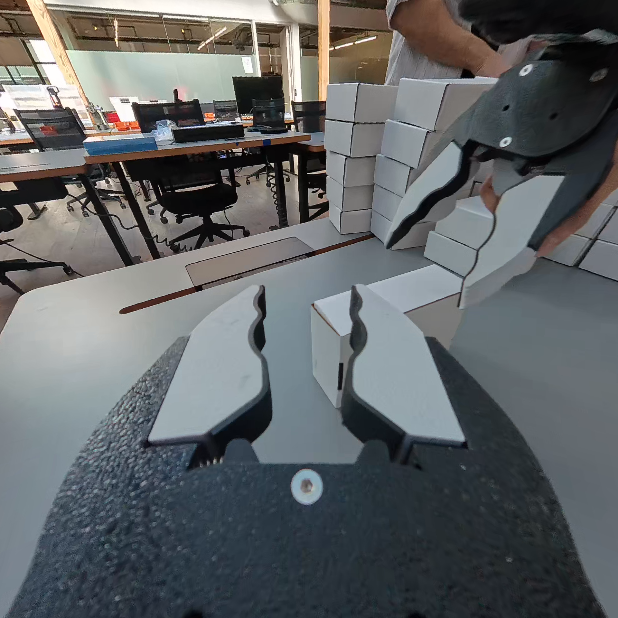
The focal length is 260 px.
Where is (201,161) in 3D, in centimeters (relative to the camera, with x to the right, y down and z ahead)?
(-64.1, -87.8, 153.8)

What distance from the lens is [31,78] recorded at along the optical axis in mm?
4622

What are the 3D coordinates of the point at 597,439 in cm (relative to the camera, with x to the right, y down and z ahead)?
(26.5, 12.0, 23.8)

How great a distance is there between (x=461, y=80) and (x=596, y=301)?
0.383 metres

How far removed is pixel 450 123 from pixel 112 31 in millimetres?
7623

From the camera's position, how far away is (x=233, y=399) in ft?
0.227

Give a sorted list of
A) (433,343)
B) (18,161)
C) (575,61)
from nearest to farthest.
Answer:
(433,343)
(575,61)
(18,161)

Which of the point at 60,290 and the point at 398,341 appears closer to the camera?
the point at 398,341

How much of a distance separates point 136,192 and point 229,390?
4.667 m

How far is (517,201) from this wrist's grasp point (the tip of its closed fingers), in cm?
14.5

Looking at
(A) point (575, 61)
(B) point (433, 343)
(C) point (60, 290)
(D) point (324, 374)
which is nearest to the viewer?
(B) point (433, 343)

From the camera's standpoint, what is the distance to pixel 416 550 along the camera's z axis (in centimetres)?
4.1

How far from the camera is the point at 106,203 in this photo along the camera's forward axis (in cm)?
342.3

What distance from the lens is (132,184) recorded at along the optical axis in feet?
12.693

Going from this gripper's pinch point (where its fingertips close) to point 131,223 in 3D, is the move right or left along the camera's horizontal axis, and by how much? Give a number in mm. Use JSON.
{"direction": "left", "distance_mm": 1924}

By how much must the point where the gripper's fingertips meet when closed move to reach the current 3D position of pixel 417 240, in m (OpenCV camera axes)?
(0.230, -0.134, 0.405)

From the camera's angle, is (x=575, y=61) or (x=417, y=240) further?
(x=417, y=240)

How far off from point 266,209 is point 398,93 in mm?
2811

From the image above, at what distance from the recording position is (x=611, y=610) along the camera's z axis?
159mm

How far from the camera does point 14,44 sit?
4457 mm

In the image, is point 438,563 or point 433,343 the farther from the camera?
point 433,343

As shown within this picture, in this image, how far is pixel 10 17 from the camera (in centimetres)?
443.0

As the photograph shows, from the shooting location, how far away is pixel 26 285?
72.73 inches

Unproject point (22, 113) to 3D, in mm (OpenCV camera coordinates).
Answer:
(-2701, -1847, 2446)

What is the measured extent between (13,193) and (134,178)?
51.5 centimetres

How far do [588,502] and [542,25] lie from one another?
1.010 ft

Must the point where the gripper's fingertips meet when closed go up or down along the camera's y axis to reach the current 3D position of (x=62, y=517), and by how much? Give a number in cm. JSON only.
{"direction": "down", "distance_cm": 4.9}
